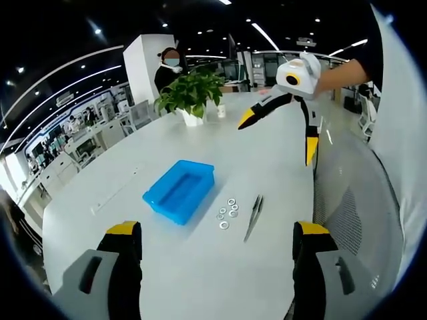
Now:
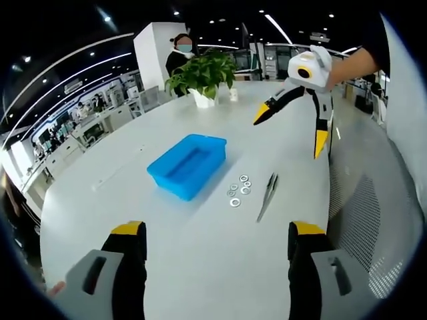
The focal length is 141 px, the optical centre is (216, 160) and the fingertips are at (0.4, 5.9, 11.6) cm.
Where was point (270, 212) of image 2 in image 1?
[255, 232]
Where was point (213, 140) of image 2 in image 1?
[202, 166]
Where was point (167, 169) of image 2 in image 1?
[161, 195]
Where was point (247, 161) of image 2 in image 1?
[234, 183]
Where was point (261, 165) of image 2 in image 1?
[249, 186]
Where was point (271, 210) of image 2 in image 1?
[257, 231]
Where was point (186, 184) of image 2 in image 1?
[179, 210]
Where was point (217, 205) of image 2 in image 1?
[208, 229]
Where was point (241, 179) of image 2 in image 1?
[229, 203]
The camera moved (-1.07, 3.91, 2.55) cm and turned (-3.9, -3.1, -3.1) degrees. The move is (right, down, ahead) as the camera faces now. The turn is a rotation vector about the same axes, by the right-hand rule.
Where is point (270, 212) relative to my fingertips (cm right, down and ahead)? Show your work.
In image 1: (255, 232)
Lens distortion: large, but it mostly cancels out here
With the camera's turn undone = (255, 232) rotated by (3.9, 3.1, 3.1) degrees = (258, 223)
Disparity in x = 258 - 270 = -12 px
Pixels from centre = 258 - 216 = 42 px
Depth = (focal length × move right - pixels from centre × move ahead) / disparity = (141 × (-1.07) - 42 × 2.55) / (-12) = (-150.87 - 107.1) / (-12) = -257.97 / (-12) = 21.5 cm
Right of the camera ≈ 9.2 cm
Down from the camera ≈ 8.7 cm
Offset = (right, down, depth) - fingertips = (9.2, 8.7, 21.5) - (0.4, 5.9, 11.6) = (8.8, 2.8, 9.9) cm
Between the fingers? no
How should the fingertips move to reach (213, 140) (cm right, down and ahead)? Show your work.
In image 1: (202, 166)
Lens distortion: small
With the camera's turn undone = (202, 166) rotated by (3.9, 3.1, 3.1) degrees = (210, 156)
Disparity in y = 156 - 140 = 16 px
Pixels from centre = 156 - 160 = -4 px
Depth = (focal length × move down - pixels from centre × move ahead) / disparity = (141 × 3.91 - (-4) × 2.55) / 16 = (551.31 - (-10.2)) / 16 = 561.51 / 16 = 35.1 cm
Right of the camera ≈ -0.6 cm
Down from the camera ≈ -5.2 cm
Offset = (right, down, depth) - fingertips = (-0.6, -5.2, 35.1) - (0.4, 5.9, 11.6) = (-1.0, -11.1, 23.5) cm
Between the fingers? no
